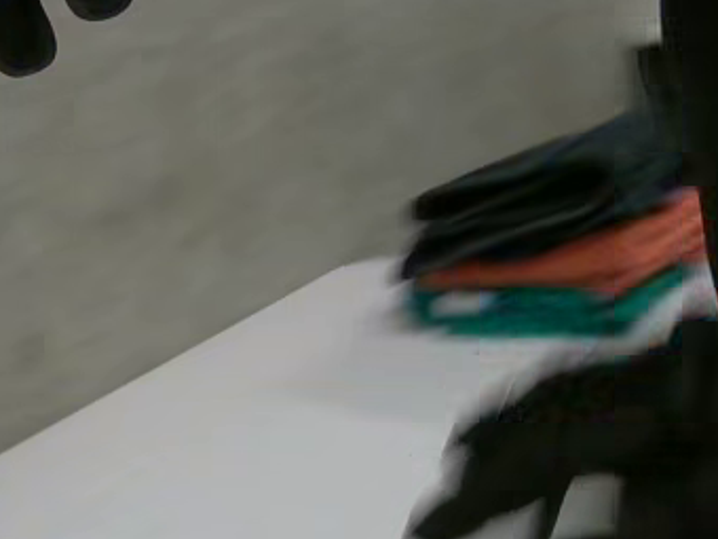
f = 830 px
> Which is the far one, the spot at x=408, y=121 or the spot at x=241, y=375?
The spot at x=408, y=121.
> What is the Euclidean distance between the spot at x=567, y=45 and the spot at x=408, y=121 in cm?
52.6cm.
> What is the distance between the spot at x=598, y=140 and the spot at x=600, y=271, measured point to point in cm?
10.5cm.
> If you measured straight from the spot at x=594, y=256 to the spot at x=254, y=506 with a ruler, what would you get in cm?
31.4cm.
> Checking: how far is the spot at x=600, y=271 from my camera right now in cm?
63.4cm.
